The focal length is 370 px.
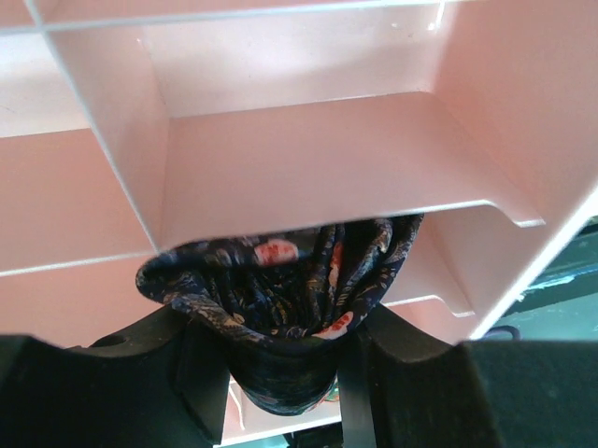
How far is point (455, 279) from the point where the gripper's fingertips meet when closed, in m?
0.076

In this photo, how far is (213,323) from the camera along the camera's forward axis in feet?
0.281

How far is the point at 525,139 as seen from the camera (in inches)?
4.36

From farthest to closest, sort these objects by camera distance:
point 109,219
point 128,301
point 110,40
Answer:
point 128,301
point 109,219
point 110,40

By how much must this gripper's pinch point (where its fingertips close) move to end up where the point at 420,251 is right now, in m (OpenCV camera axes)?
(0.063, -0.008, 0.025)

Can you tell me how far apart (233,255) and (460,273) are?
0.104m

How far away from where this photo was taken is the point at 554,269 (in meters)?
0.321

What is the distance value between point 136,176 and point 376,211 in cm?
6.7

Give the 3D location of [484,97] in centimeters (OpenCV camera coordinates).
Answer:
(6.3, -4.5, 12.6)

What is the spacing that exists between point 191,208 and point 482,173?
0.096 meters

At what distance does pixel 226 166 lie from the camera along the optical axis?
125mm

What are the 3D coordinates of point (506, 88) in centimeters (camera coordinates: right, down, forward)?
(6.5, -4.4, 11.5)

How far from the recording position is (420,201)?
114 mm

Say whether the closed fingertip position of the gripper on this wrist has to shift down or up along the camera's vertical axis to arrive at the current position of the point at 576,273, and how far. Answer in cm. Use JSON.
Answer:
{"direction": "down", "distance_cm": 2.2}

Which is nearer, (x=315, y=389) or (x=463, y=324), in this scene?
(x=315, y=389)

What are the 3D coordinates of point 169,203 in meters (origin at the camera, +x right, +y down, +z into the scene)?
(-0.041, -0.008, 0.112)

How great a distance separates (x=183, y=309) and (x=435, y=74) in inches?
5.27

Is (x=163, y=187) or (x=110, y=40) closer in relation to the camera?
(x=110, y=40)

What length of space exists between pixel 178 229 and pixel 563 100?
0.365 feet

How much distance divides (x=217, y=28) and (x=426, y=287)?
13.1cm

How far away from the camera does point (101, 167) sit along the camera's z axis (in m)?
0.123

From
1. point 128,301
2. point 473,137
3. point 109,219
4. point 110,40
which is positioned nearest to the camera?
point 110,40

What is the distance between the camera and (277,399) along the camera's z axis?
10.5cm

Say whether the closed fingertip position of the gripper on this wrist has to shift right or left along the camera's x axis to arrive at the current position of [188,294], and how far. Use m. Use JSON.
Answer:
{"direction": "left", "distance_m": 0.022}

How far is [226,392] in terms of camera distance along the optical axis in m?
0.107

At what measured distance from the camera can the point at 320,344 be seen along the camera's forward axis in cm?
8.6
